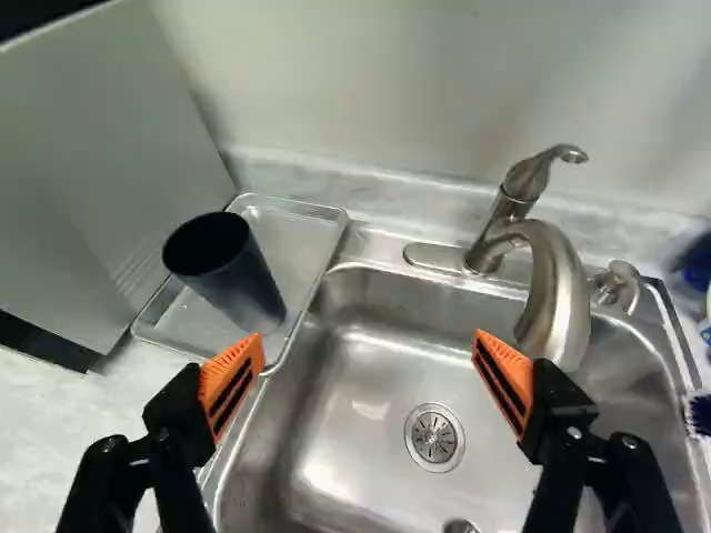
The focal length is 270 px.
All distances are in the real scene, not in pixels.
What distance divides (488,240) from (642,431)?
354mm

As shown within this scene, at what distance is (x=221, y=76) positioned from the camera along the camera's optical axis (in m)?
0.417

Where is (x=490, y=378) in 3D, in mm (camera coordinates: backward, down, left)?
(-155, 59, -73)

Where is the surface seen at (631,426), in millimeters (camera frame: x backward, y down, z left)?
(-386, 226, -401)

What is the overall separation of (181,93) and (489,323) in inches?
23.90

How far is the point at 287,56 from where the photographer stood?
0.372 metres

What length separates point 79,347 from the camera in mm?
313

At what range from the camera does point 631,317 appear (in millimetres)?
407

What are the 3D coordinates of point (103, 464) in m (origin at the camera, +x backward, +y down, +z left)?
(-0.092, 0.068, 0.094)

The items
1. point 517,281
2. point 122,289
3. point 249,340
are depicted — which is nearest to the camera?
point 249,340

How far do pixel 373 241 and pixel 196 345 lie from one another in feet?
1.083

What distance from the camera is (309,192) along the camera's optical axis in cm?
52.6

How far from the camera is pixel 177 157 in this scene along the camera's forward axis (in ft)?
1.260

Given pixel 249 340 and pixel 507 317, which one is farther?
pixel 507 317

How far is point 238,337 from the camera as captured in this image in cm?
39.0

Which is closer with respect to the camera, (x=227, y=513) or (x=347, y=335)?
(x=227, y=513)

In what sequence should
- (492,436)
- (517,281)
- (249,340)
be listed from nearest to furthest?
(249,340), (517,281), (492,436)

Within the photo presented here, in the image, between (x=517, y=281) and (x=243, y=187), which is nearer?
(x=517, y=281)

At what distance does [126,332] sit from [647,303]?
820mm

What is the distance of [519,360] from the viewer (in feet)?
0.458

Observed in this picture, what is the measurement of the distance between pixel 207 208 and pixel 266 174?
12.8 cm

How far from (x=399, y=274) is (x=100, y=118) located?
16.89 inches

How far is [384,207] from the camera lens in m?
0.509
